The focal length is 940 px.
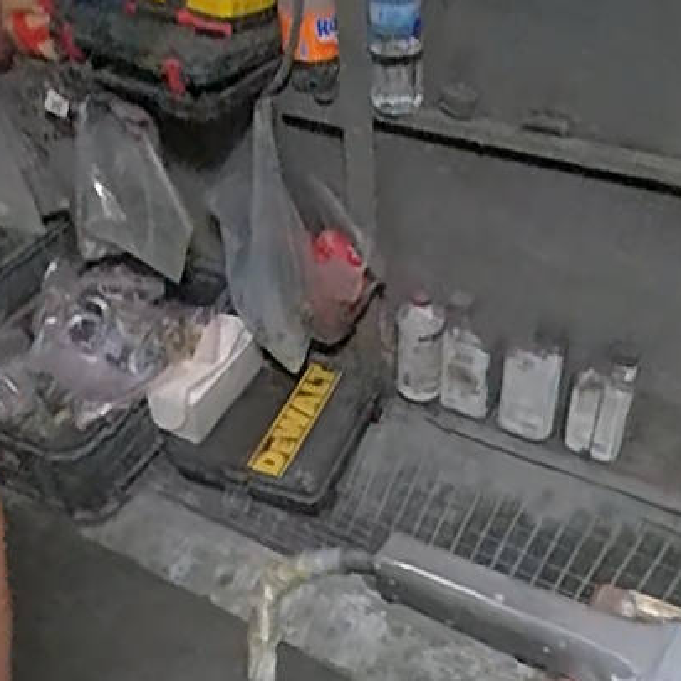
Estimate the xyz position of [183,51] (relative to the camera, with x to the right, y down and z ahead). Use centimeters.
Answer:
(-19.7, -36.4, 120.2)

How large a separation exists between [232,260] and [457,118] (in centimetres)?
41.1

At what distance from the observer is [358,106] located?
1.299m

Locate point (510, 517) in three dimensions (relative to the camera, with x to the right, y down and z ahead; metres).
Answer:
(0.264, 0.274, 1.450)

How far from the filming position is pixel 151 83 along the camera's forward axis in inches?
48.73

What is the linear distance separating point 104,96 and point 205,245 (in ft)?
1.132

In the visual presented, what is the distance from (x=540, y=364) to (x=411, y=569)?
0.896 meters

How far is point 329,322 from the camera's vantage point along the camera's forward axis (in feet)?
4.857

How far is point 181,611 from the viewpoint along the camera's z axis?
134.2 centimetres

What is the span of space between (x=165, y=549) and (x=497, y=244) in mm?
676

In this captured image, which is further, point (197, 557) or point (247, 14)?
point (197, 557)

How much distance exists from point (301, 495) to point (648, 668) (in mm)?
983

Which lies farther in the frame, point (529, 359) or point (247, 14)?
point (529, 359)

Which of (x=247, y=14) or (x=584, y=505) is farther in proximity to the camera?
(x=584, y=505)

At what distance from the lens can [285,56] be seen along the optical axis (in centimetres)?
128.3

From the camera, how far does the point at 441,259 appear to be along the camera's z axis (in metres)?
1.417

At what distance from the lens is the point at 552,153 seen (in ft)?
4.113

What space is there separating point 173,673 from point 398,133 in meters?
0.796

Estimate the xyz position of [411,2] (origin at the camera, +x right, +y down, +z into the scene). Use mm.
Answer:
(86, -409, 1152)

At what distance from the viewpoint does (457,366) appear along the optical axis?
149.4 centimetres

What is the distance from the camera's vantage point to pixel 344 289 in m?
1.421
